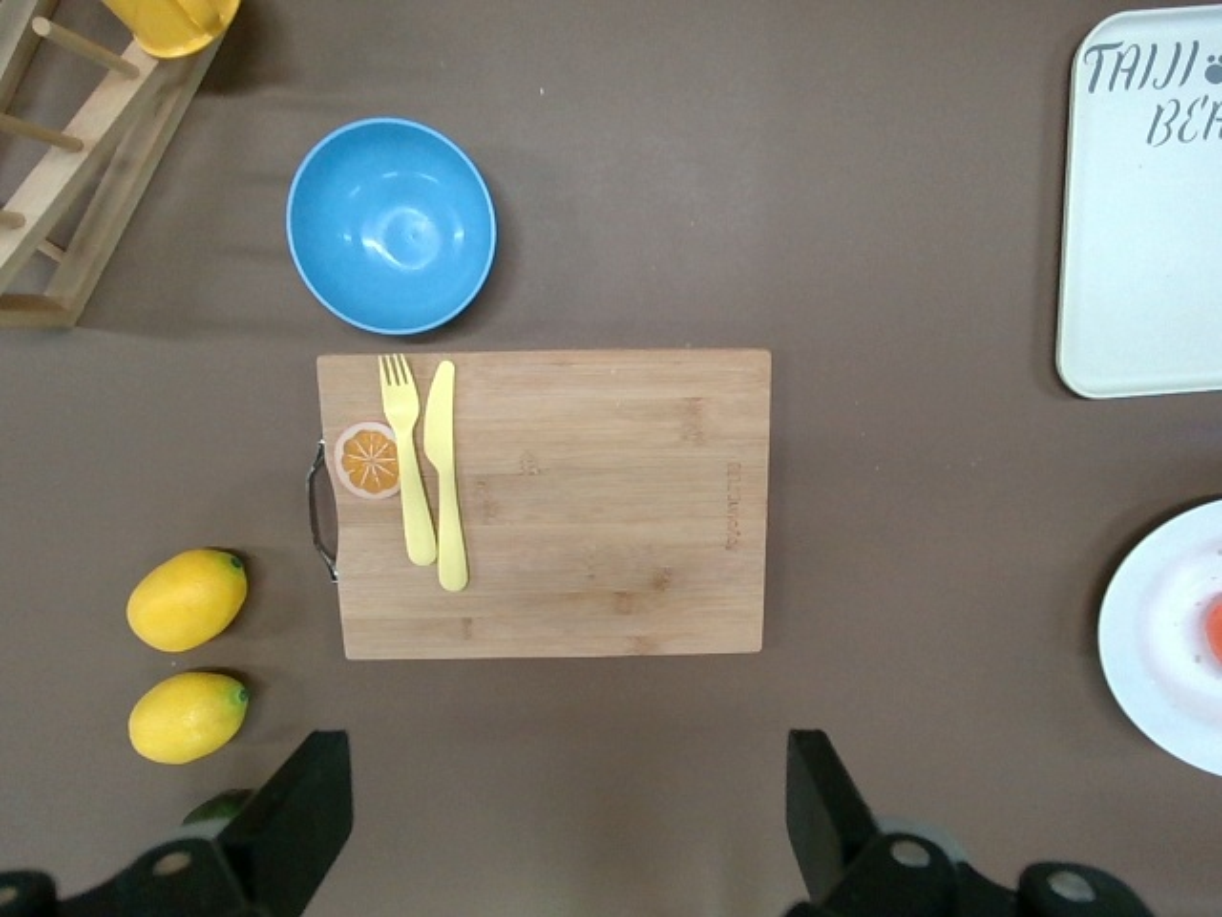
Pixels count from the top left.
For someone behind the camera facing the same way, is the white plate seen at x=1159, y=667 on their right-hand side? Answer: Yes
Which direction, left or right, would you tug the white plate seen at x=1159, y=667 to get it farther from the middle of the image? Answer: Right
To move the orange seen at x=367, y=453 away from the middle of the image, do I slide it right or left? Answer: Left
